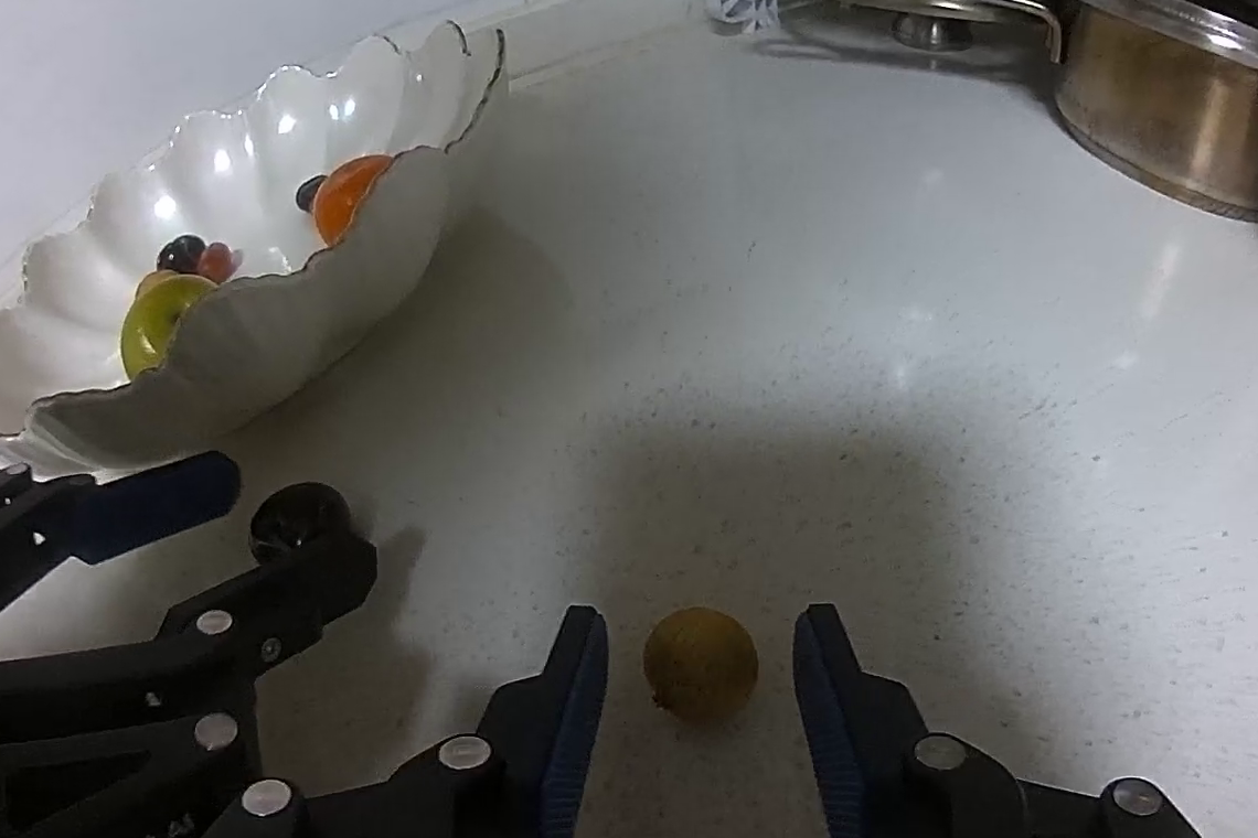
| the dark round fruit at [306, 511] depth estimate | 15.0cm |
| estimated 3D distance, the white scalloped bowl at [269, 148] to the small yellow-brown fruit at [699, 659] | 36.1cm |
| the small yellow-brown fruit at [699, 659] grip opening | 2.1cm |
